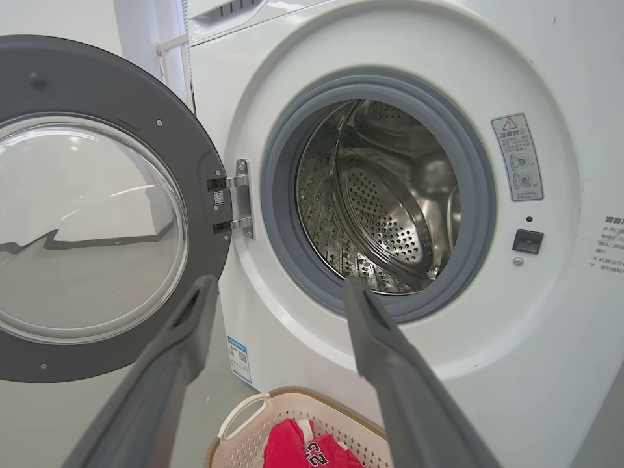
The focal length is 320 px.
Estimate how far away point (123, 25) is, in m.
1.472
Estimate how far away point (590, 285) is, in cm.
27.1
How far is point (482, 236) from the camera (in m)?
0.335
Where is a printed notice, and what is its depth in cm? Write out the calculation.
Pixel: (511, 127)
Opposite edges: (508, 116), (530, 200)
Apparent size = sqrt((530 - 508)**2 + (200 - 116)**2) = 87 px
Actual size ~ 8.2 cm
Depth = focal length * actual size / apparent size = 320 * 8.2 / 87 = 30.2 cm
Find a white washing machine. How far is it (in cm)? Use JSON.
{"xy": [450, 132], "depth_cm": 32.3}
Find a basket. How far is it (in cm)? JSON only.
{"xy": [292, 402], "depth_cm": 58.5}
